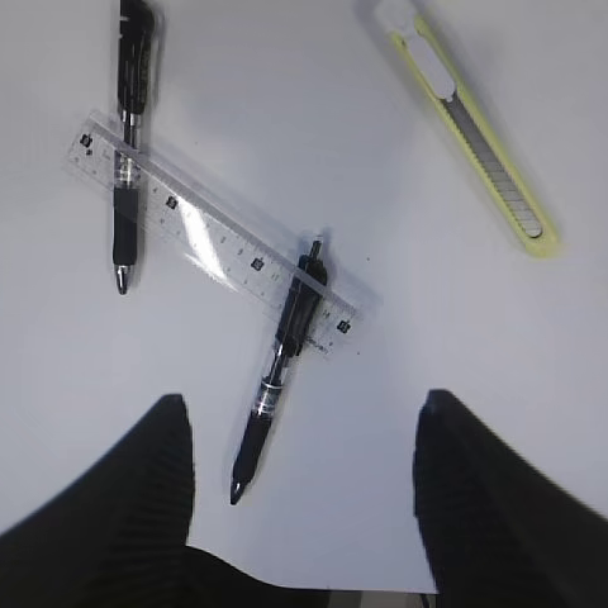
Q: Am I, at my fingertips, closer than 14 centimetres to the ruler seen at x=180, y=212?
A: No.
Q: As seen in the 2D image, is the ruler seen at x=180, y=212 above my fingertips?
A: Yes.
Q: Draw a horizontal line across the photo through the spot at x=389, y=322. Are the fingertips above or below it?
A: Below.
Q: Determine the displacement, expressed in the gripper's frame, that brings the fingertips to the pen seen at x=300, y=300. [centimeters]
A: 0.4 to the right, 5.5 down, 16.0 forward
